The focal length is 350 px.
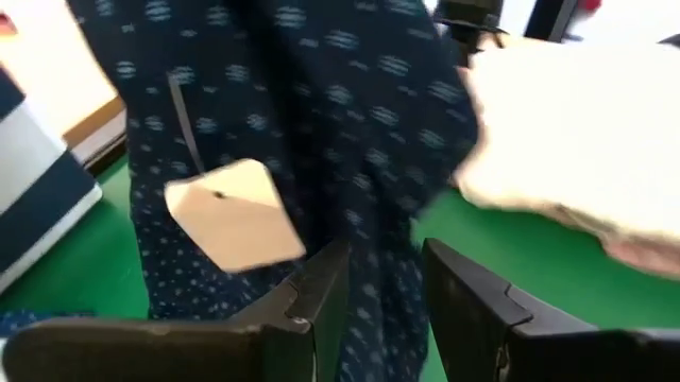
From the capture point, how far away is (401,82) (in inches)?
4.13

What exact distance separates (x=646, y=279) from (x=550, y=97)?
0.678 feet

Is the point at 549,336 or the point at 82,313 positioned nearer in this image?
the point at 549,336

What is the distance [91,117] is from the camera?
534mm

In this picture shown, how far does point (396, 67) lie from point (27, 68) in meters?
0.831

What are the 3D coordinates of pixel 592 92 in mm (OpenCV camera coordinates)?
(260, -106, 354)

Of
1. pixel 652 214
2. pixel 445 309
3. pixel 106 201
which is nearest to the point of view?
pixel 445 309

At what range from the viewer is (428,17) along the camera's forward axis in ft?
0.320

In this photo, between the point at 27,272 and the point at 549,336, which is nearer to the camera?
the point at 549,336

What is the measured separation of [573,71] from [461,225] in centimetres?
20.5

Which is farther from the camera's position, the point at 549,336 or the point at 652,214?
the point at 652,214

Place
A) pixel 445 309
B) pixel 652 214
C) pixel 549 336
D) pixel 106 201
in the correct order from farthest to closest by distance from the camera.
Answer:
pixel 106 201
pixel 652 214
pixel 445 309
pixel 549 336

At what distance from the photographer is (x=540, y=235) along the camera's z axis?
37.6 cm

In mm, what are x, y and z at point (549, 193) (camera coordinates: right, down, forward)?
(202, 0, 333)

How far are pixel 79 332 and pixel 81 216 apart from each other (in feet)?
1.562

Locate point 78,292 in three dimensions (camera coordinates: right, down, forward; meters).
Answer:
(-0.289, 0.107, 0.371)

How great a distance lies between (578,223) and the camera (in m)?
0.353

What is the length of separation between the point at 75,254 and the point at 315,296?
45.7 cm

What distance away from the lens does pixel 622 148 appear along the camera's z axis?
12.96 inches

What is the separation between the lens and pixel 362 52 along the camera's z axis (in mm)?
103

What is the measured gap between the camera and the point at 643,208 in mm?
309

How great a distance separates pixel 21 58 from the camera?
2.165 ft

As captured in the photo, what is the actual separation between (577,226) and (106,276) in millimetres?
522
